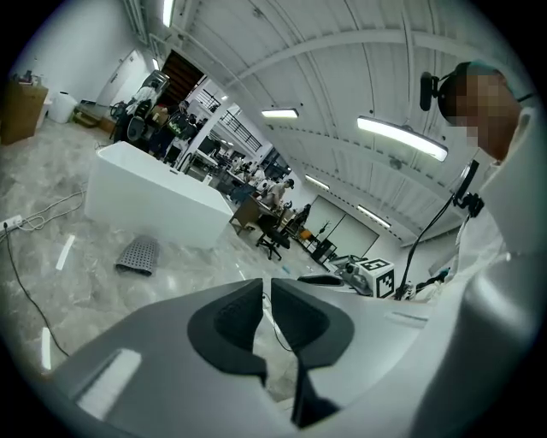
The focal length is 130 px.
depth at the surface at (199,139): 3.0 metres.
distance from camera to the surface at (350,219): 4.2 metres.
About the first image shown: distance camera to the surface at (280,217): 2.6 metres.
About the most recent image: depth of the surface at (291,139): 3.6 metres.
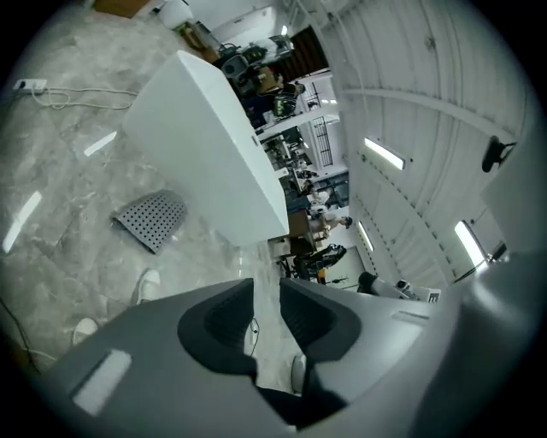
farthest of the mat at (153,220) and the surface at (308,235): The surface at (308,235).
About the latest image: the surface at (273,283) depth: 1.9 metres.
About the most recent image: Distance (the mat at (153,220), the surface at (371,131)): 3.8 metres.
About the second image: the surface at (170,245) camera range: 0.7 metres.
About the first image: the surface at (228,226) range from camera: 2.6 metres.
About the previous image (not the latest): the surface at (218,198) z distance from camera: 1.6 metres.
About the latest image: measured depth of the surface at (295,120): 2.8 metres.
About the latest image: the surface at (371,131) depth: 2.2 metres.
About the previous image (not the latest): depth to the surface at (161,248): 1.0 metres.
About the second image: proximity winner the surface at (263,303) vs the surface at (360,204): The surface at (263,303).
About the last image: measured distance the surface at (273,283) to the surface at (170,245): 1.7 metres.
